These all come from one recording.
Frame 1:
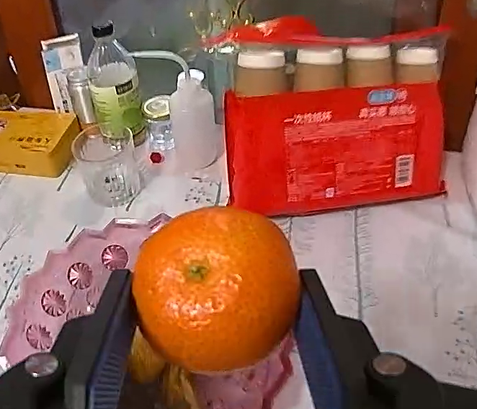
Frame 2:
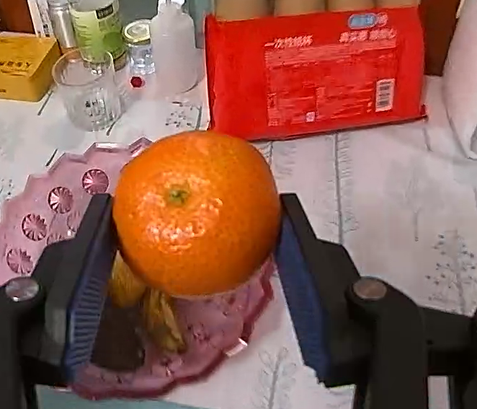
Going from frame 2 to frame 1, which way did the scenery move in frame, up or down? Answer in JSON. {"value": "down"}
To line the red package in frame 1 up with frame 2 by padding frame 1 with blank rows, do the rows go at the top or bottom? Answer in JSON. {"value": "bottom"}
